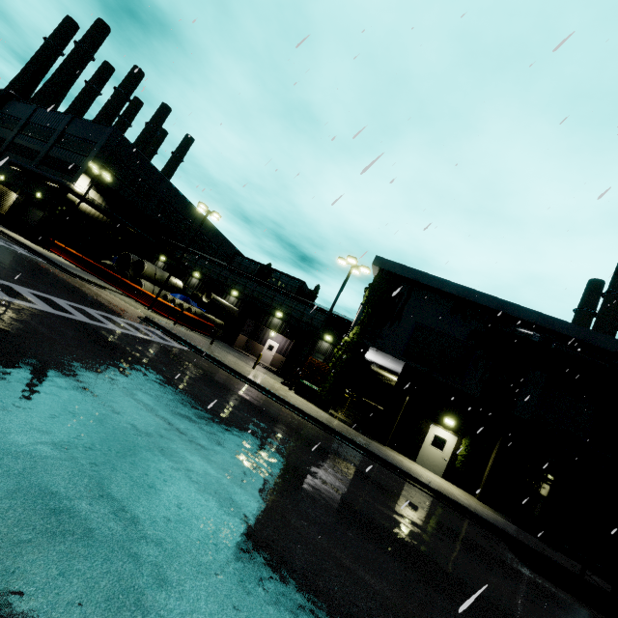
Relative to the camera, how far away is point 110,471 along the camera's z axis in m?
4.24

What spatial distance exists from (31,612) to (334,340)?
2845cm

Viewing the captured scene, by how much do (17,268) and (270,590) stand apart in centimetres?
1854

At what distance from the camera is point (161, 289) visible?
25.9m

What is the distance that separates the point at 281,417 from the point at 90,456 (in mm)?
9033

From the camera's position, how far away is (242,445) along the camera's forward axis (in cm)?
764

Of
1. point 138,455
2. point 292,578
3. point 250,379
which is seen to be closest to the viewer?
point 292,578

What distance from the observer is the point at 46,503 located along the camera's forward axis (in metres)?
3.25

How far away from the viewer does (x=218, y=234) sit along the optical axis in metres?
54.2

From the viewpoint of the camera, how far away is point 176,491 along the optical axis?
4.57 meters

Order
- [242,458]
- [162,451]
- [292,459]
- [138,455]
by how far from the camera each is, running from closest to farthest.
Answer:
[138,455], [162,451], [242,458], [292,459]

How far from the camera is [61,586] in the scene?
8.41 feet

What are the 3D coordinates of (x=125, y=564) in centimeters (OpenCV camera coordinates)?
(-181, 251, 304)

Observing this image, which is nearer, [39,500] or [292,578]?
[39,500]

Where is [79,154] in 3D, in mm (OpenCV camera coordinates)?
(-25536, -17257, 34406)

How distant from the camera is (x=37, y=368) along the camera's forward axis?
6074 millimetres

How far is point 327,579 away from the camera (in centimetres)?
436

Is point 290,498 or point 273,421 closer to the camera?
point 290,498

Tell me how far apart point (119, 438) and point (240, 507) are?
2.31 meters

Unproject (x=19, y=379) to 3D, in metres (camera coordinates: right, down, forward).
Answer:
(-5.03, 1.22, 5.37)

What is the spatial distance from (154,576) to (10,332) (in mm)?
7005

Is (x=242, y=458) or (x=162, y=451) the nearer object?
(x=162, y=451)

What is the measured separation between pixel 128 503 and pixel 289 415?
1052cm
